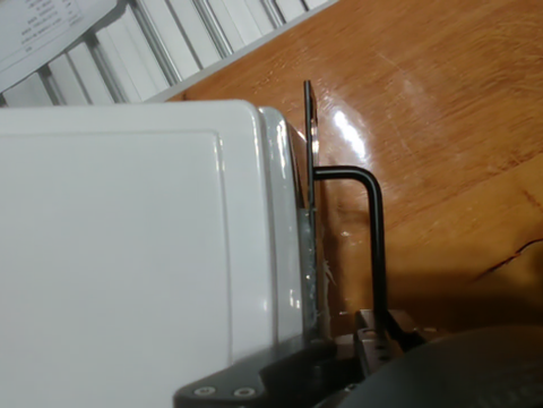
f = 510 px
The picture puts the spot at x=27, y=243 at a depth of 19 cm.
The direct distance between the spot at x=250, y=345 and the spot at x=455, y=104 works out to 26 cm.
From the camera's viewpoint, the farther of the spot at x=189, y=356 and the spot at x=455, y=104 is the spot at x=455, y=104.
Measured from the camera, the closer of the spot at x=250, y=345 and the spot at x=87, y=36 is the spot at x=250, y=345.
From the viewpoint of this photo, the spot at x=386, y=167 is 37 cm away.
